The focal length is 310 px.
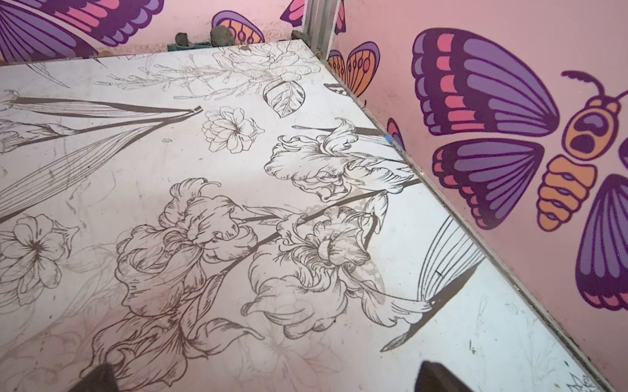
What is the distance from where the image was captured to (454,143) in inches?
12.33

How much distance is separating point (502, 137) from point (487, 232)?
79 millimetres

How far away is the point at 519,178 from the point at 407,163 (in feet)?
0.263

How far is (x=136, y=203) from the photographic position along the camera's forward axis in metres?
0.211

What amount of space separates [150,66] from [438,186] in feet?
1.082

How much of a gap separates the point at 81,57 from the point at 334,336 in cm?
40.9

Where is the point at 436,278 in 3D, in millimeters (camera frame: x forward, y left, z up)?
(218, -78, -51)

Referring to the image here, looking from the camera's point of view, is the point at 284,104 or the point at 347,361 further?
the point at 284,104

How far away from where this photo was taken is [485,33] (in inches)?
10.56

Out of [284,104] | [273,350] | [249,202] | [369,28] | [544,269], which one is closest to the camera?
[273,350]

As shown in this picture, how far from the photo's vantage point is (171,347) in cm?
15.7

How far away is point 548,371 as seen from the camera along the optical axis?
19.3cm

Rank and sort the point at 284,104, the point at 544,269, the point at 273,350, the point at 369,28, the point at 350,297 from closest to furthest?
1. the point at 273,350
2. the point at 350,297
3. the point at 544,269
4. the point at 284,104
5. the point at 369,28

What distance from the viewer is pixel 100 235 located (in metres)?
0.190

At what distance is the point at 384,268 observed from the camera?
21.5 cm

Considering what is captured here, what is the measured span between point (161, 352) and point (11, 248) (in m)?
0.121

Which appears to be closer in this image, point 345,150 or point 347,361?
point 347,361

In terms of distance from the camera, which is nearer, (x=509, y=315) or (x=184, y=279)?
(x=184, y=279)

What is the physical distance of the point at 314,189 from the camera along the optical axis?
25.1cm

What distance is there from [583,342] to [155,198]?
0.322m

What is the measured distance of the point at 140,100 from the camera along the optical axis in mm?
287

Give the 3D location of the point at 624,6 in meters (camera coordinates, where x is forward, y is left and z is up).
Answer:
(0.200, -0.167, 0.096)

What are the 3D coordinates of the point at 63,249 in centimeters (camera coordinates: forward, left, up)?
(17.9, 16.1, -3.2)
